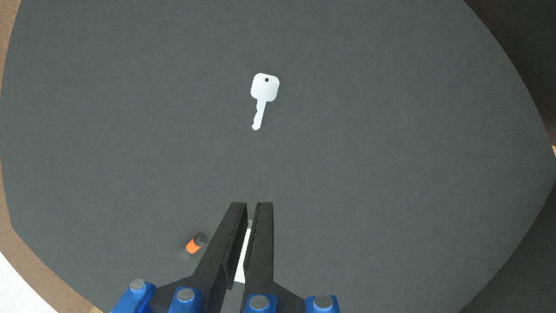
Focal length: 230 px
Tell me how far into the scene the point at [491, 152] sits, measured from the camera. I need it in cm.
22.6 centimetres

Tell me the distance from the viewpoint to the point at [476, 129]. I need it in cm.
21.7 centimetres

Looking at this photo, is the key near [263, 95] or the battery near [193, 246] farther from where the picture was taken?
the battery

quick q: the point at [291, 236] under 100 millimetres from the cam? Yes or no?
no

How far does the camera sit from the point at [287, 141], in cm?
22.9 centimetres

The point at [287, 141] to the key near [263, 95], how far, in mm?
52 millimetres

